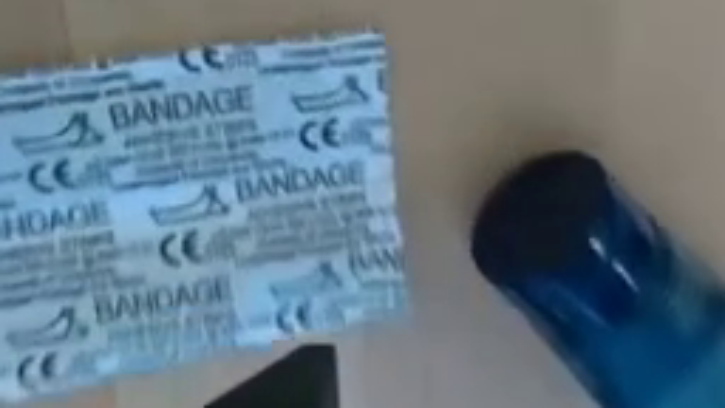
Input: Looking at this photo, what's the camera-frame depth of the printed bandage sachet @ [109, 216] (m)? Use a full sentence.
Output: The distance between the camera and the printed bandage sachet @ [109, 216] comes out to 0.162 m.
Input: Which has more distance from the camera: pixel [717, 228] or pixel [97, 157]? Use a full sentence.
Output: Of pixel [97, 157] and pixel [717, 228], the one with the larger depth is pixel [717, 228].
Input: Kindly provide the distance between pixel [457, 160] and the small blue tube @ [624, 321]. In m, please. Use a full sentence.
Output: The distance of pixel [457, 160] from the small blue tube @ [624, 321] is about 0.044 m.
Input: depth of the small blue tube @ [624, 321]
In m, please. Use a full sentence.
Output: From the lens, the small blue tube @ [624, 321] is about 0.169 m away.
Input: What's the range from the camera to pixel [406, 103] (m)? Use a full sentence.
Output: From where the picture was taken, pixel [406, 103] is about 0.164 m away.
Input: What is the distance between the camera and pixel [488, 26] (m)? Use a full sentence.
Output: From where the picture was taken, pixel [488, 26] is about 0.162 m away.
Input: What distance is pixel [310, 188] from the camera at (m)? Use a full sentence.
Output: The camera sees pixel [310, 188] at a depth of 0.168 m.
